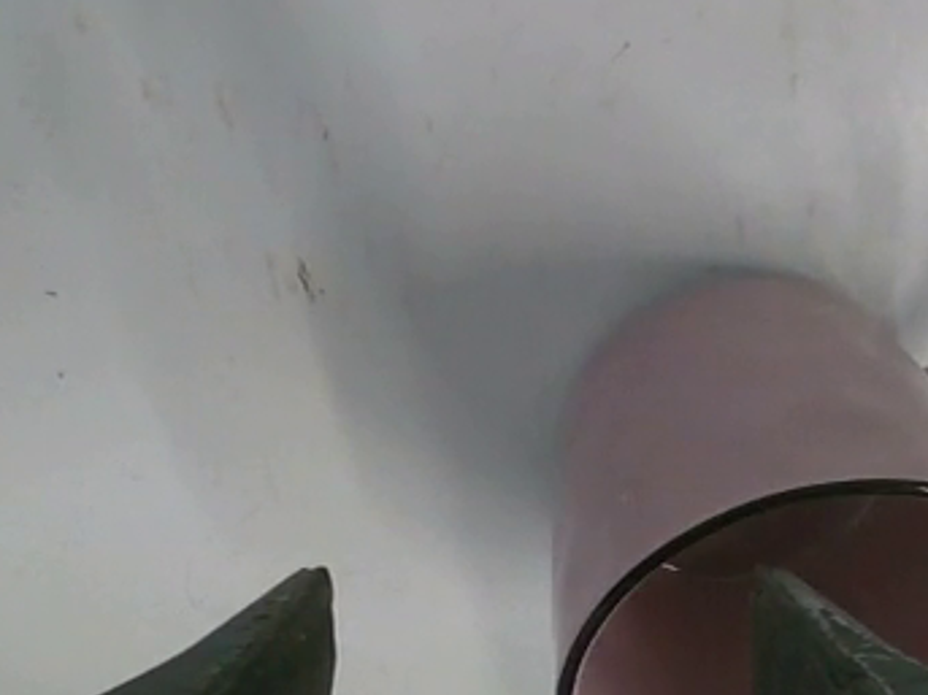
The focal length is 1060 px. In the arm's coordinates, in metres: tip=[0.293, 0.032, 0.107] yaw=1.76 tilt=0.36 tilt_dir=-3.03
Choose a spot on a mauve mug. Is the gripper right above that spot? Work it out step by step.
Mauve mug: pixel (756, 423)
Where the gripper would land: (530, 331)
Gap right in the image ≈ 0.037 m
Gap up in the image ≈ 0.010 m (measured parallel to the ground, though from here the point appears below the landing spot)
Image right, in the arm's axes = (cos(yaw), sin(yaw)) = (cos(1.76), sin(1.76)) = (-0.188, 0.982)
Image up, in the arm's axes = (-sin(yaw), cos(yaw)) = (-0.982, -0.188)
Move = gap right × image right + gap up × image up = 0.037 × (-0.188, 0.982) + 0.010 × (-0.982, -0.188) = (-0.017, 0.034) m
Goal = tip + move = (0.293, 0.032) + (-0.017, 0.034) = (0.276, 0.066) m
Distance to move = √((-0.017)² + 0.034²) = 0.038 m
Lined up (within 0.02 m)? 0.038 ≥ 0.02, so no
